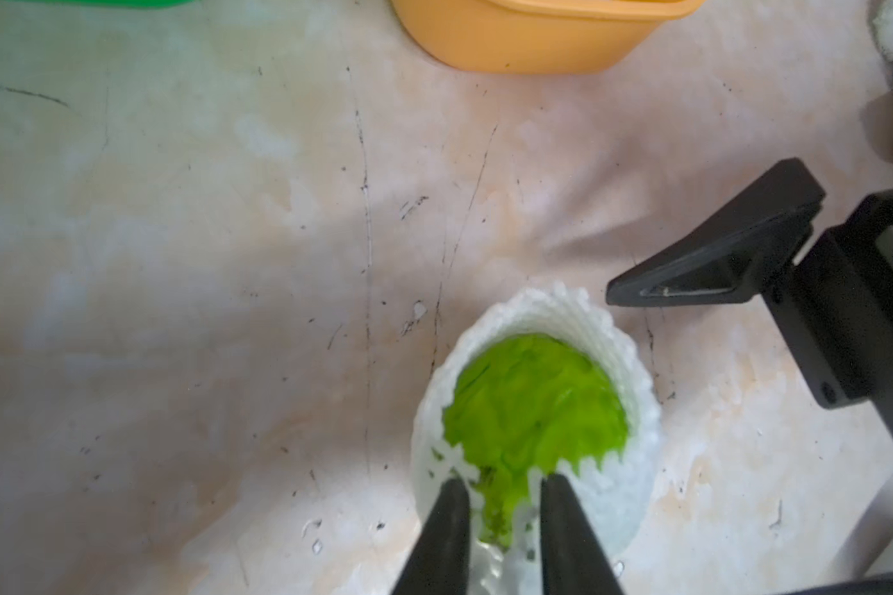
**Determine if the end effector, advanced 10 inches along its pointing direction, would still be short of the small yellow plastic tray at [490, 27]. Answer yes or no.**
no

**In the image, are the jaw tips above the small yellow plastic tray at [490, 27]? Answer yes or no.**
no

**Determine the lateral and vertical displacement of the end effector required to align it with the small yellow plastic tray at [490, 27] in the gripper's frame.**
left by 0.2 inches; up by 3.4 inches

